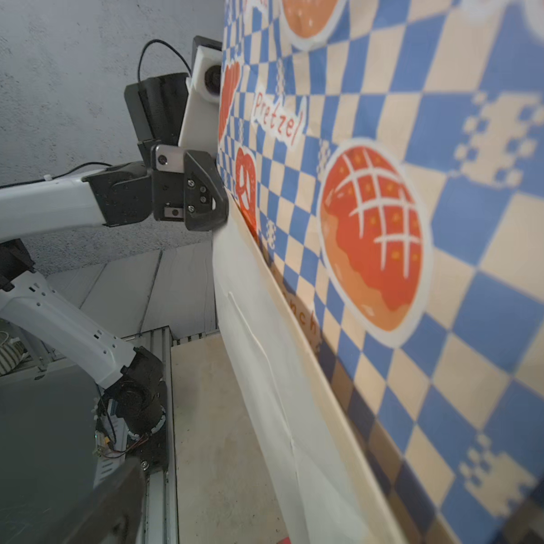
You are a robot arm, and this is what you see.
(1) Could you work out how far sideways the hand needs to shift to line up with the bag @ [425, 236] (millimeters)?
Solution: 27 mm to the right
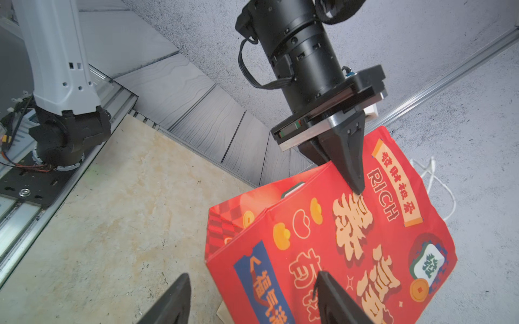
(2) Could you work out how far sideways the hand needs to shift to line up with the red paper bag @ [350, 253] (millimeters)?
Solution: 81 mm to the right
